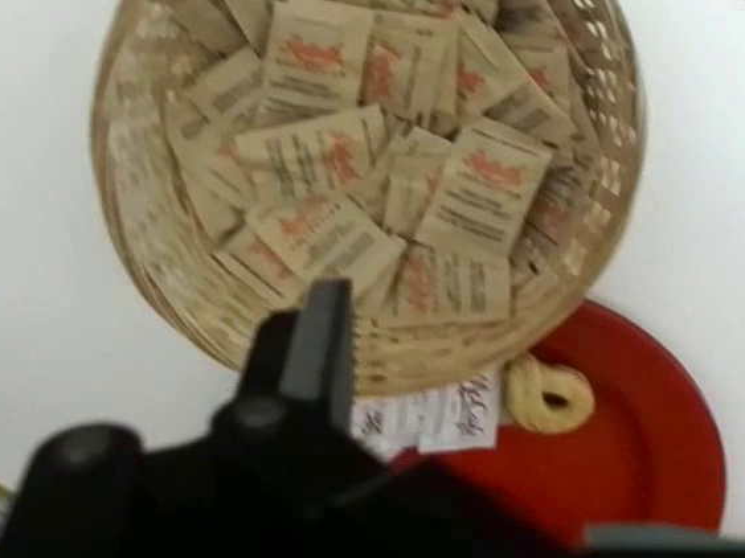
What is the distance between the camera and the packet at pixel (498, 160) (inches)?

16.8 in

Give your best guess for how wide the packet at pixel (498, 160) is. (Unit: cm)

4.1 cm

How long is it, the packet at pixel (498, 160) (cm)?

6.1 cm

